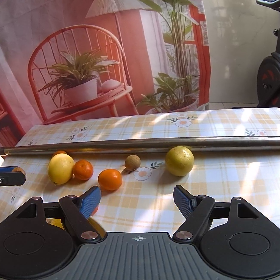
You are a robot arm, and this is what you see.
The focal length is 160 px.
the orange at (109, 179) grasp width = 4.0 cm.
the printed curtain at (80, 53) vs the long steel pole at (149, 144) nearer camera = The long steel pole.
